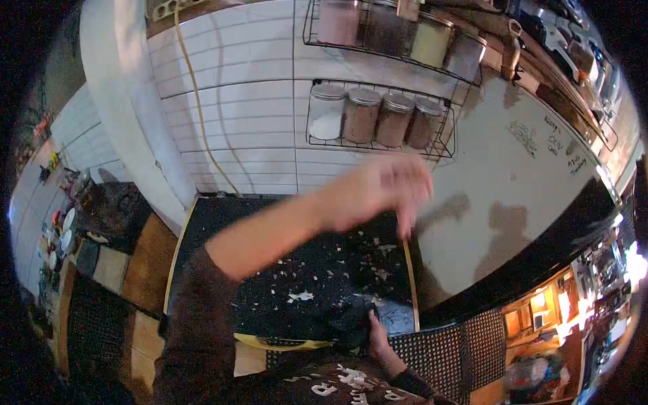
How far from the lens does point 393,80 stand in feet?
1.740

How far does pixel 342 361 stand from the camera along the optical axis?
1.679 ft

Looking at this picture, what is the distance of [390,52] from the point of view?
0.386 meters

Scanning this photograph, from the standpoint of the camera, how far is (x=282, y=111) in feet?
2.021

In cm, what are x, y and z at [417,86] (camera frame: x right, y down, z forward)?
(28.9, -36.5, 53.2)

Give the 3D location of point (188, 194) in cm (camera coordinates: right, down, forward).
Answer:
(-64.4, -4.0, 84.5)

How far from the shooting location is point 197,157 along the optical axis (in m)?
0.750

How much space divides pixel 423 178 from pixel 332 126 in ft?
1.343

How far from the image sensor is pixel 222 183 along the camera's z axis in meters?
0.860

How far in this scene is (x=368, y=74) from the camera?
20.53 inches

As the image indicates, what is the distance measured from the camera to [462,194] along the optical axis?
58.5 cm

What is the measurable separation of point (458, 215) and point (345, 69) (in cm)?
58.7

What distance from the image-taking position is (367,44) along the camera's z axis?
0.379 m

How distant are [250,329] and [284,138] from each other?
65.1 cm

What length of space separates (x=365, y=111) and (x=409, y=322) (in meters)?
0.670

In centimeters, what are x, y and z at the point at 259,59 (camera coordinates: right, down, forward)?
(-18.7, -41.0, 47.9)
